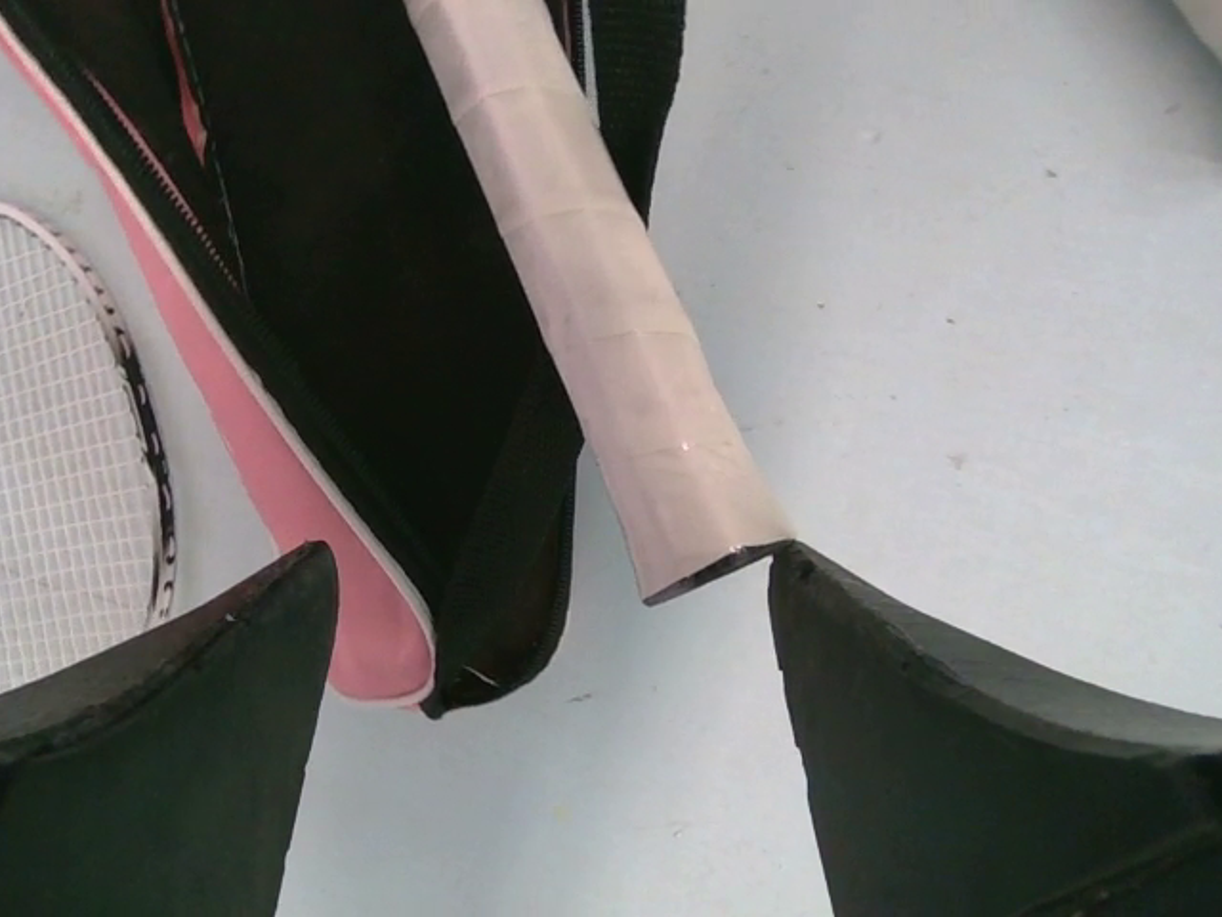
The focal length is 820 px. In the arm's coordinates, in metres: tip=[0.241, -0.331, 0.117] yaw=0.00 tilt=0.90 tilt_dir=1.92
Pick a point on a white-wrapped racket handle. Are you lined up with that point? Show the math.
White-wrapped racket handle: pixel (695, 505)
Spot straight below the gripper: (696, 503)
Offset right in the picture ≈ 0.027 m
Offset up in the picture ≈ 0.011 m
Picture right, in the arm's axes = (cos(yaw), sin(yaw)) = (cos(0.00), sin(0.00)) = (1.000, 0.000)
Picture up, in the arm's axes = (-sin(yaw), cos(yaw)) = (0.000, 1.000)
Move = offset right × picture right + offset up × picture up = 0.027 × (1.000, 0.000) + 0.011 × (0.000, 1.000) = (0.027, 0.011) m
New position = tip + move = (0.241, -0.331) + (0.027, 0.011) = (0.268, -0.320) m
Distance to move = √(0.027² + 0.011²) = 0.029 m
Lined up (within 0.02 m)? 0.029 ≥ 0.02, so no
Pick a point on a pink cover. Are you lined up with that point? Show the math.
Pink cover: pixel (380, 673)
Spot straight below the gripper: (696, 503)
Offset right in the picture ≈ -0.085 m
Offset up in the picture ≈ -0.049 m
Picture right, in the arm's axes = (cos(yaw), sin(yaw)) = (cos(0.00), sin(0.00)) = (1.000, 0.000)
Picture up, in the arm's axes = (-sin(yaw), cos(yaw)) = (0.000, 1.000)
Move = offset right × picture right + offset up × picture up = -0.085 × (1.000, 0.000) + (-0.049) × (0.000, 1.000) = (-0.085, -0.049) m
New position = tip + move = (0.241, -0.331) + (-0.085, -0.049) = (0.156, -0.380) m
Distance to move = √((-0.085)² + (-0.049)²) = 0.098 m
Lined up (within 0.02 m)? 0.098 ≥ 0.02, so no
